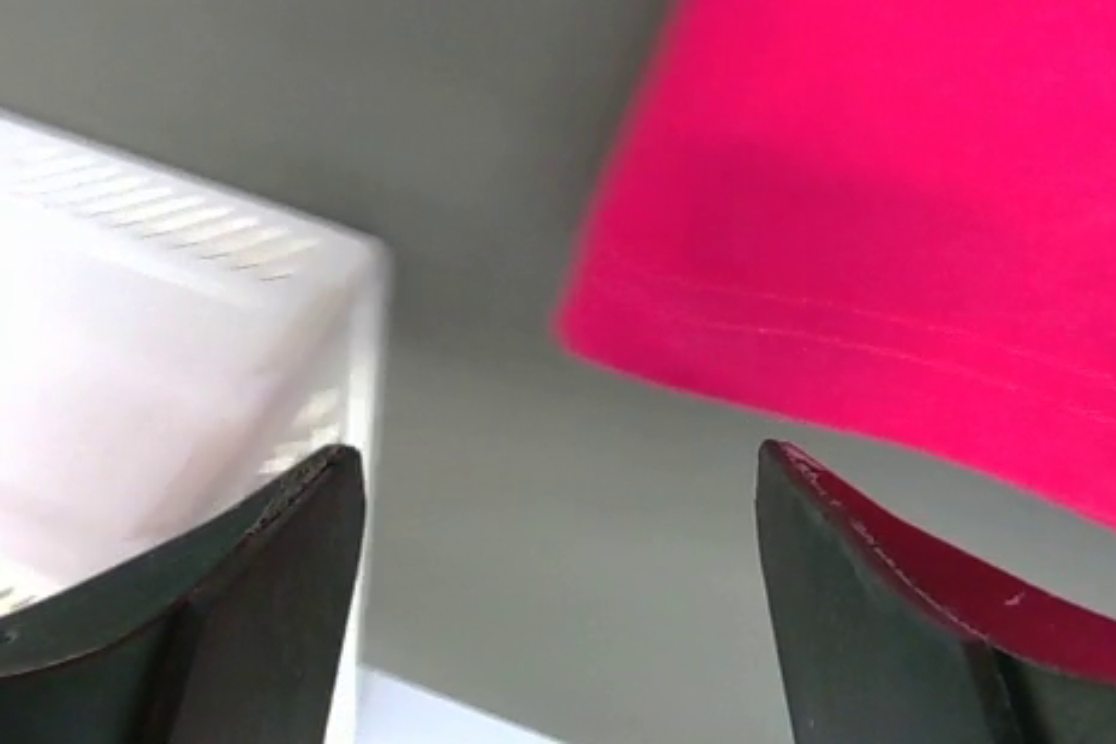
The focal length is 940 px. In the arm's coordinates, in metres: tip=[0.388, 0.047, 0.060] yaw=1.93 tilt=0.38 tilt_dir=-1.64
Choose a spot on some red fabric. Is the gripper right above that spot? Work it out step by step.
Red fabric: pixel (956, 188)
Spot straight below the gripper: (608, 360)
Error right in the image ≈ 0.049 m
Error up in the image ≈ 0.042 m
Image right, in the arm's axes = (cos(yaw), sin(yaw)) = (cos(1.93), sin(1.93)) = (-0.352, 0.936)
Image up, in the arm's axes = (-sin(yaw), cos(yaw)) = (-0.936, -0.352)
Move = error right × image right + error up × image up = 0.049 × (-0.352, 0.936) + 0.042 × (-0.936, -0.352) = (-0.057, 0.031) m
Goal = tip + move = (0.388, 0.047) + (-0.057, 0.031) = (0.331, 0.078) m
Distance to move = √((-0.057)² + 0.031²) = 0.065 m
Lined up (within 0.02 m)? 0.065 ≥ 0.02, so no
